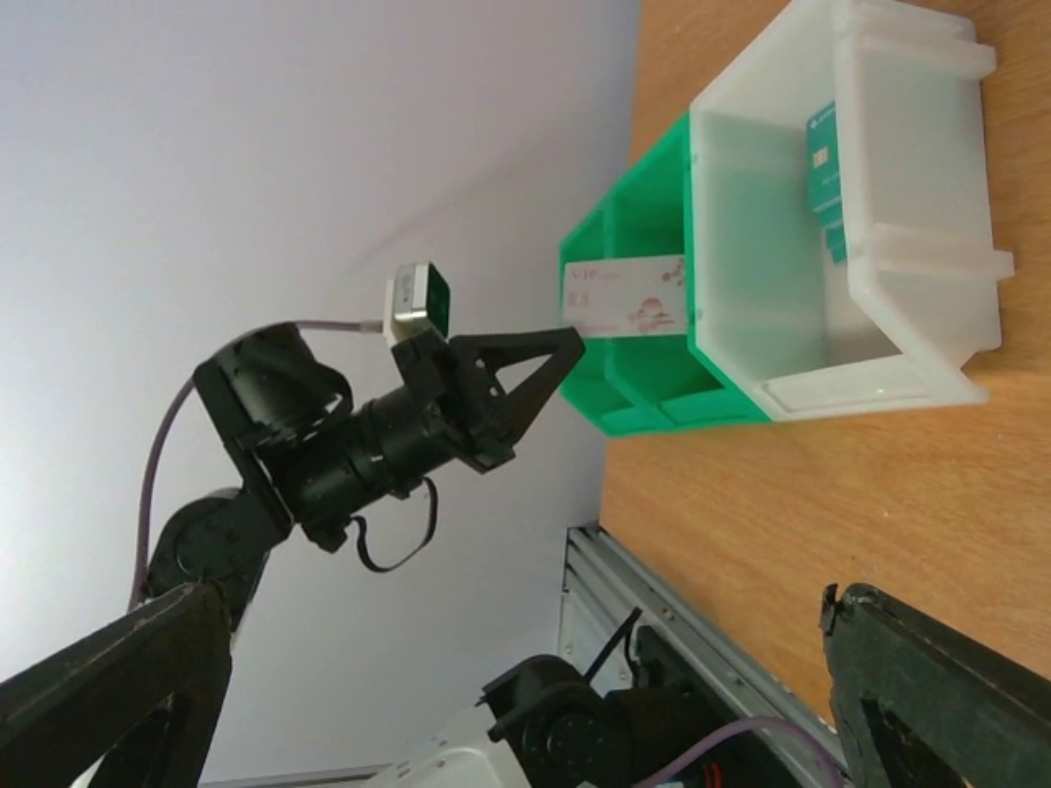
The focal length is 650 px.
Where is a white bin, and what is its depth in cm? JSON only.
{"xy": [922, 238], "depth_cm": 24.3}
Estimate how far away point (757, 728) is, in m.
0.397
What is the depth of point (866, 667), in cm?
8.2
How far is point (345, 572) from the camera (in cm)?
70.3
